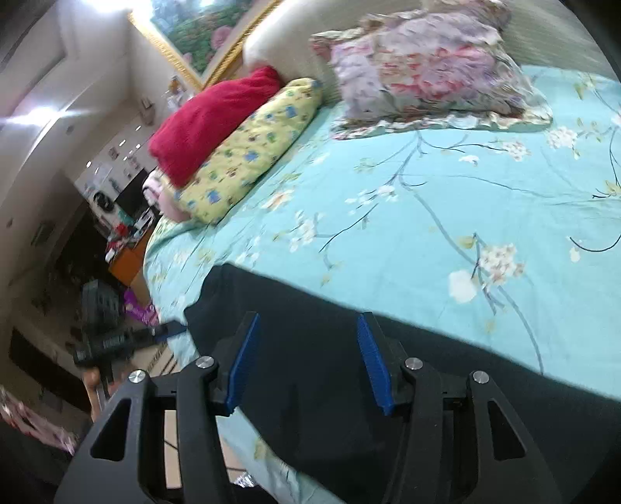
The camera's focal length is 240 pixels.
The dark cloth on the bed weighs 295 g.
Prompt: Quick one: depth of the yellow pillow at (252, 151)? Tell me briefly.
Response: The z-distance from the camera to the yellow pillow at (252, 151) is 54.4 cm.

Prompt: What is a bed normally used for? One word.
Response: Sleeping

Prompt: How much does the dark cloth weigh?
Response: 295 g

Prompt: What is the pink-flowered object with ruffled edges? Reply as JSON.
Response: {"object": "pillow"}

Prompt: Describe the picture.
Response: A tilted view past black gripper fingers with blue pads shows a dark cloth on a light blue floral bedspread, with pillows, a red folded fabric and a gold-framed picture behind, and a cluttered room at the left.

